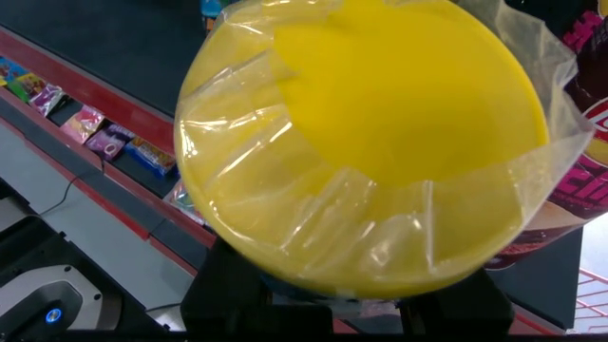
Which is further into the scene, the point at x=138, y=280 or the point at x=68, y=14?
point at x=138, y=280
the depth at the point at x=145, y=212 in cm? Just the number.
117.9
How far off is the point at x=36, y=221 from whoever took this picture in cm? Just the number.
42.1
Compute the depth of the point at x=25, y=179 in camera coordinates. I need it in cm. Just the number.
130.4
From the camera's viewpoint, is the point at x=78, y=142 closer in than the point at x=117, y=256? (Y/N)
Y
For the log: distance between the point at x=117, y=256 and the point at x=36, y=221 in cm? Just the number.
83.8
